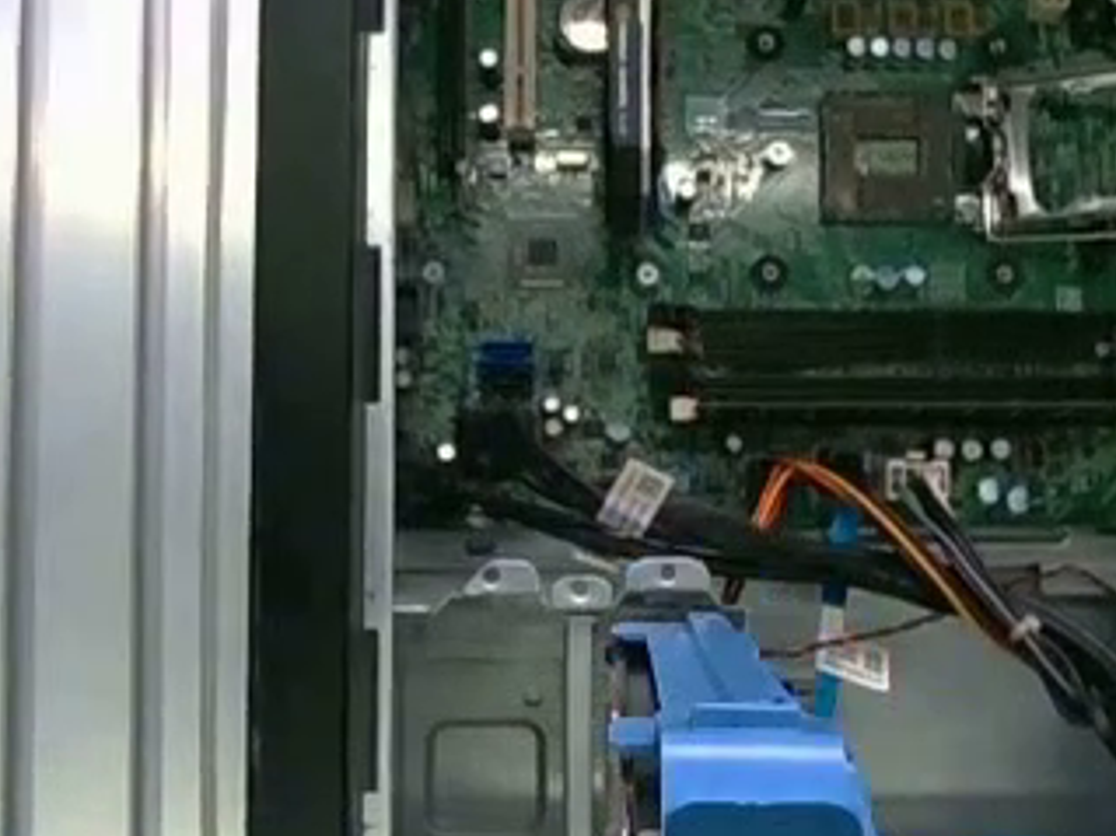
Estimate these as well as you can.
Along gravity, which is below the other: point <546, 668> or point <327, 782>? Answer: point <546, 668>
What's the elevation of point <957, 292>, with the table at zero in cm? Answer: 1.9 cm
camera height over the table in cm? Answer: 44.5 cm
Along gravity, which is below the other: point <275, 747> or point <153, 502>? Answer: point <153, 502>
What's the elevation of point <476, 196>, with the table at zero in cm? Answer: 1.9 cm
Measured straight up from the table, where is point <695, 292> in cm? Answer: 1.8 cm
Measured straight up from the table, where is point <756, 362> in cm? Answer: 2.7 cm
